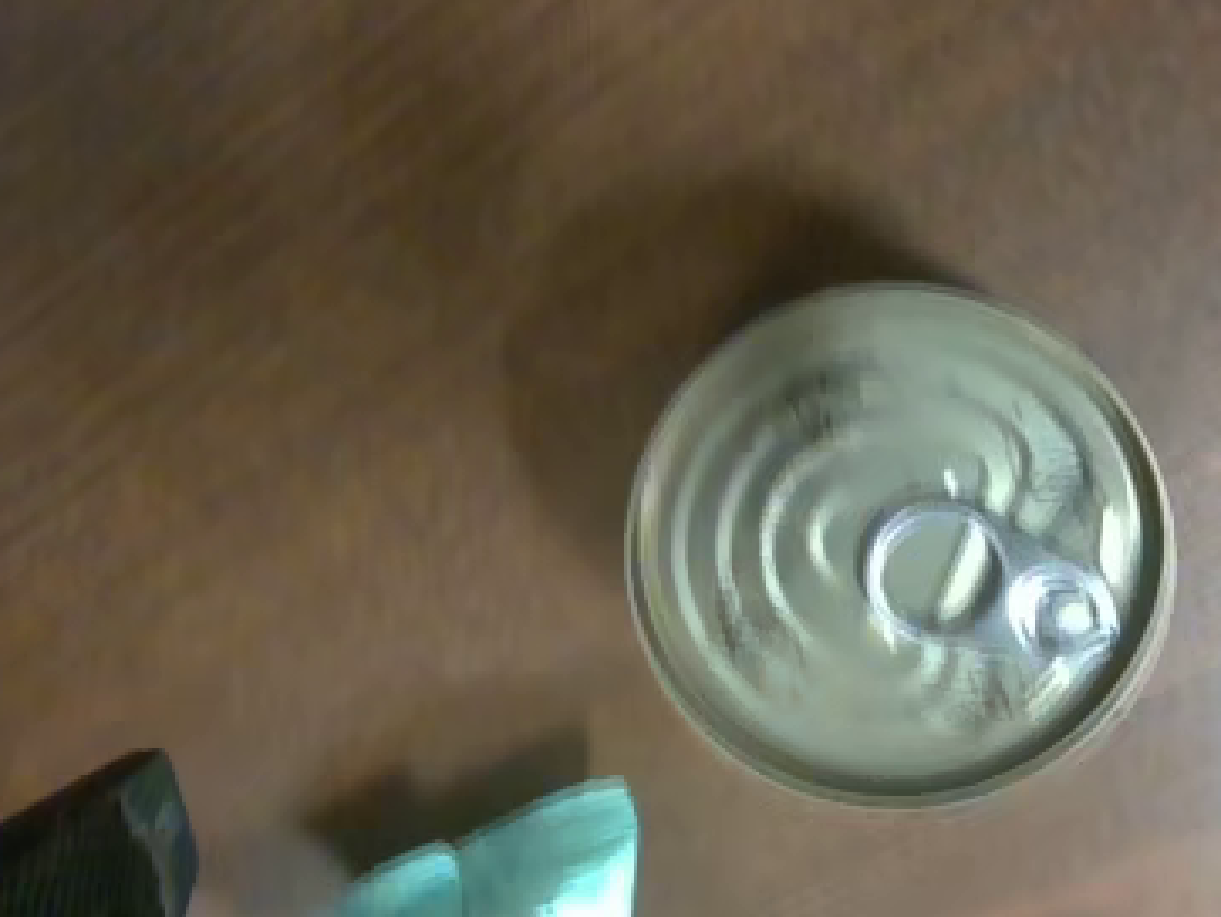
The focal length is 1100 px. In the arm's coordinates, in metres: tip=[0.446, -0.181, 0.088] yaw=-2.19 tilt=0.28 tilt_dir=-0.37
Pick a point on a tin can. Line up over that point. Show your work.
Tin can: pixel (898, 534)
Going straight down, the gripper lands at: (782, 586)
Gap right in the picture ≈ 0.016 m
Gap up in the picture ≈ 0.008 m
Picture right, in the arm's axes = (cos(yaw), sin(yaw)) = (cos(-2.19), sin(-2.19)) = (-0.580, -0.814)
Picture up, in the arm's axes = (-sin(yaw), cos(yaw)) = (0.814, -0.580)
Move = gap right × picture right + gap up × picture up = 0.016 × (-0.580, -0.814) + 0.008 × (0.814, -0.580) = (-0.003, -0.018) m
Target = tip + move = (0.446, -0.181) + (-0.003, -0.018) = (0.443, -0.199) m
Length of the move = √((-0.003)² + (-0.018)²) = 0.018 m
Lined up already (within 0.02 m)? 0.018 < 0.02, so yes
